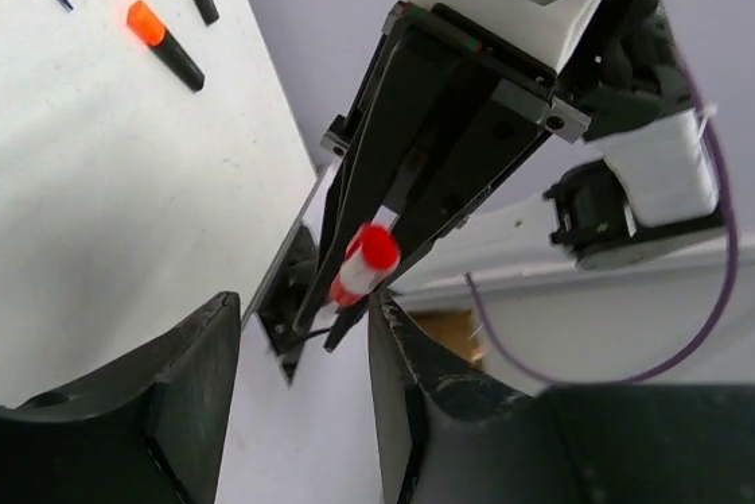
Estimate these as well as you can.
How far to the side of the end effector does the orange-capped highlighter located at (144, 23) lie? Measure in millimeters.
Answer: 160mm to the left
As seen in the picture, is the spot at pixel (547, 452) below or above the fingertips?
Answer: below
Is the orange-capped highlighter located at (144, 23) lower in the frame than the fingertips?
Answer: no
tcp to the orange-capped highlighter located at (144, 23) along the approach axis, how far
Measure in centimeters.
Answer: 38.2cm
